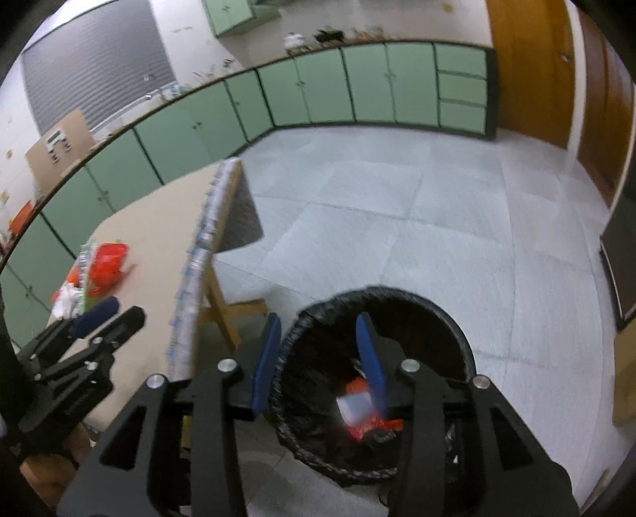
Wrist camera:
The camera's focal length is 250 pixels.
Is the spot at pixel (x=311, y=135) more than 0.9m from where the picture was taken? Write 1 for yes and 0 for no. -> 1
